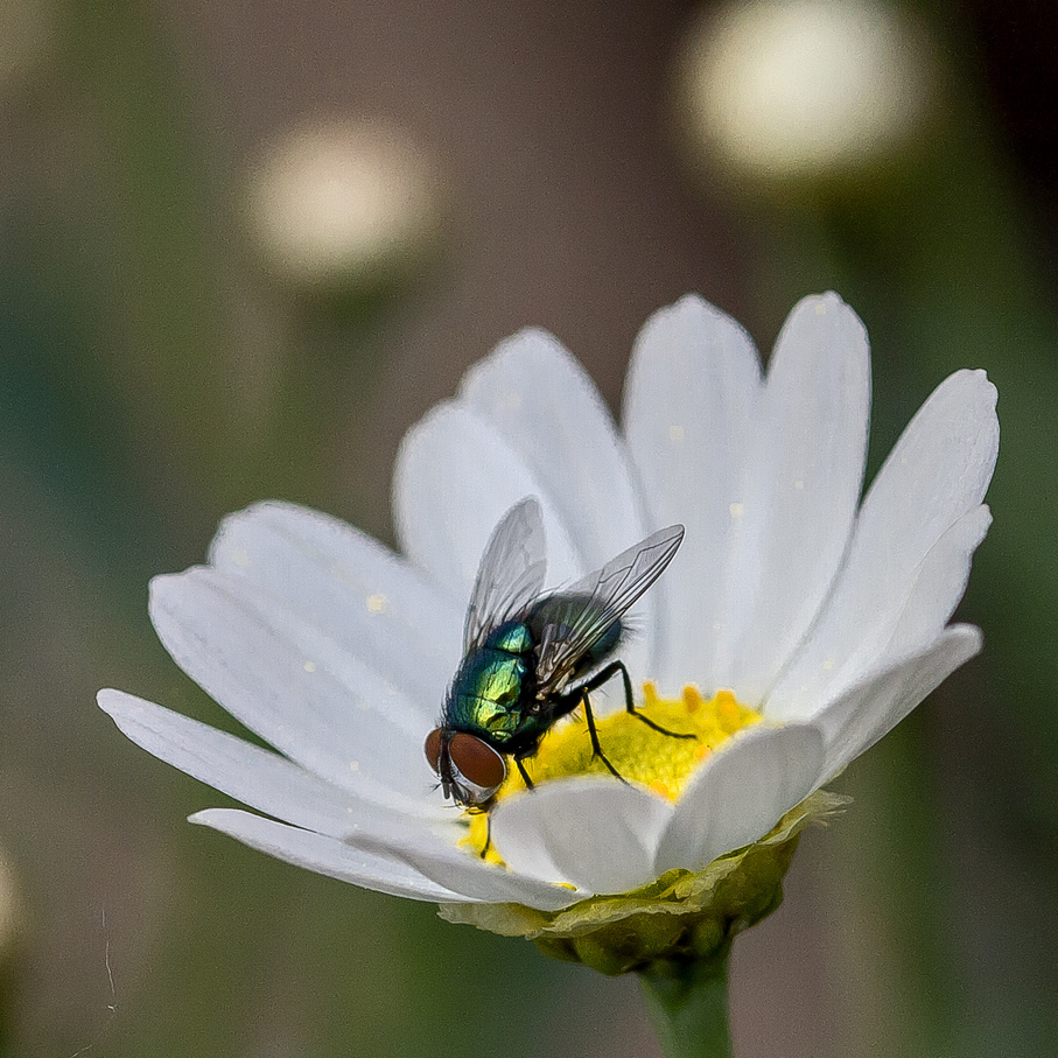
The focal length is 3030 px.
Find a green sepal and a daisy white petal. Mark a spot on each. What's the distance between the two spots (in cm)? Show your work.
Green sepal: at (664, 905), depth ≈ 8.5 cm
Daisy white petal: at (796, 494), depth ≈ 9.3 cm
Offset across the image ≈ 1.3 cm
Depth offset = 9.3 - 8.5 = 0.8 cm
Total distance = √(offset across the image² + depth offset²) = √(1.3² + 0.8²) = 1.5 cm
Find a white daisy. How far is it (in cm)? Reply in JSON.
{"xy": [708, 630], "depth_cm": 10.1}
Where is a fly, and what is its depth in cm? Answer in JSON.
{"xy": [534, 653], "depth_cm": 9.5}
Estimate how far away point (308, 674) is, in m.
0.097
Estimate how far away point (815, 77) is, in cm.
13.6
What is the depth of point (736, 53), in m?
0.142
